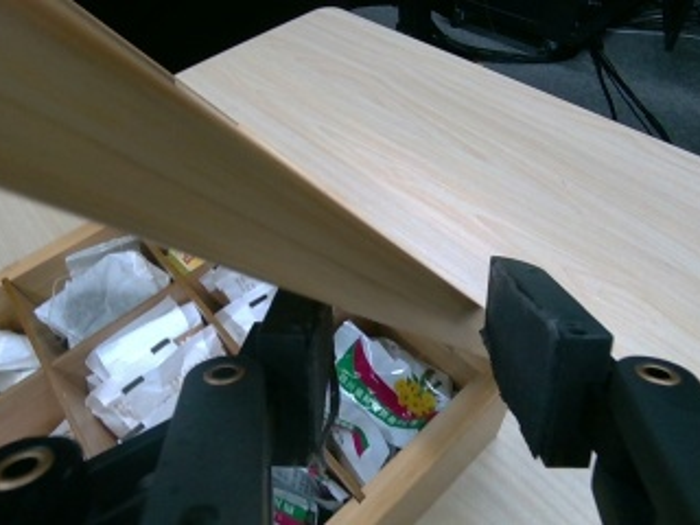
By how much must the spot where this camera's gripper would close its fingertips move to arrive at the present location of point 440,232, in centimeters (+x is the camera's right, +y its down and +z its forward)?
(5.3, -2.8, 23.3)

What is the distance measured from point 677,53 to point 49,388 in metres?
1.969

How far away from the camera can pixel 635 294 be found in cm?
29.5

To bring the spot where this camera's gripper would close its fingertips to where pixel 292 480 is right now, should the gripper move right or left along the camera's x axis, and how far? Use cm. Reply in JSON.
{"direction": "left", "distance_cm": 3.4}

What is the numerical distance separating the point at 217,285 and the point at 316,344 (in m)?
0.190

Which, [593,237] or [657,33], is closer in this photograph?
[593,237]

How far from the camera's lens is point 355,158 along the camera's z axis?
0.407m

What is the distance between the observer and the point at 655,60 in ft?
5.047

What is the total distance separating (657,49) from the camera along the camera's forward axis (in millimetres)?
1571

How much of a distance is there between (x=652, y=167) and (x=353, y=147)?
24.4 cm

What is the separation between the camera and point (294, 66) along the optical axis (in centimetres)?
51.6

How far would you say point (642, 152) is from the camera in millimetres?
378

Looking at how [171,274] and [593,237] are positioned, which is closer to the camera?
[171,274]

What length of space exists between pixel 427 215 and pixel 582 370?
29.3 cm

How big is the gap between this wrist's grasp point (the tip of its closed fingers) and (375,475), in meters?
0.095

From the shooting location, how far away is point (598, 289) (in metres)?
0.301

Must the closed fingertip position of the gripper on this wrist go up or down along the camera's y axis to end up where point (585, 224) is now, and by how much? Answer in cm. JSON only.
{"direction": "up", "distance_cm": 3.4}

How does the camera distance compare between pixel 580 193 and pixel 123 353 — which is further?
pixel 580 193

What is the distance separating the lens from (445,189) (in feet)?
1.223

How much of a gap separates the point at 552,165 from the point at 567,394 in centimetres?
34.9

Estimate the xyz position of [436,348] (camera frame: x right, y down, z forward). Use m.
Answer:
(0.040, 0.039, 0.215)

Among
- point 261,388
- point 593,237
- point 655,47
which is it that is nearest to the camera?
point 261,388

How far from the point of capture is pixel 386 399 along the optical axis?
0.685 feet

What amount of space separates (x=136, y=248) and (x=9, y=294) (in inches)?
2.53

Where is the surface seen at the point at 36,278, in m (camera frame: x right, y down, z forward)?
(-0.172, 0.009, 0.266)

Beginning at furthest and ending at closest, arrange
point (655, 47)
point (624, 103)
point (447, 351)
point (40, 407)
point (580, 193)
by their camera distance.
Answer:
point (655, 47)
point (624, 103)
point (580, 193)
point (40, 407)
point (447, 351)

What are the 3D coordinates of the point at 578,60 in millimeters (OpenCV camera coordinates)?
(784, -694, 1588)
